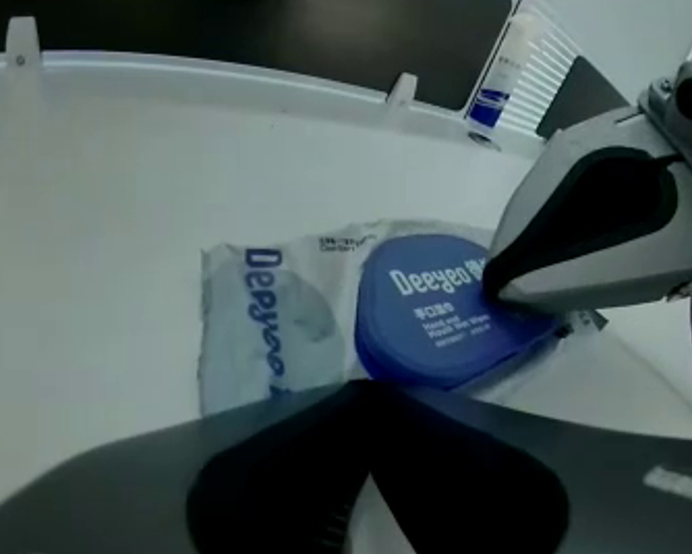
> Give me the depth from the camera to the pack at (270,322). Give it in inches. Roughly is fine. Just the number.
5
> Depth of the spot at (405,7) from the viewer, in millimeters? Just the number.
333
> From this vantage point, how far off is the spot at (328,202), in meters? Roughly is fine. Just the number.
0.21
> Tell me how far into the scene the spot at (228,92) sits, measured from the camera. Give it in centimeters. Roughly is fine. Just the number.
30
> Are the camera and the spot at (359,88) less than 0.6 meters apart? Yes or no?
yes
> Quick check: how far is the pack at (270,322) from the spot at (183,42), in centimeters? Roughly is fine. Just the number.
36
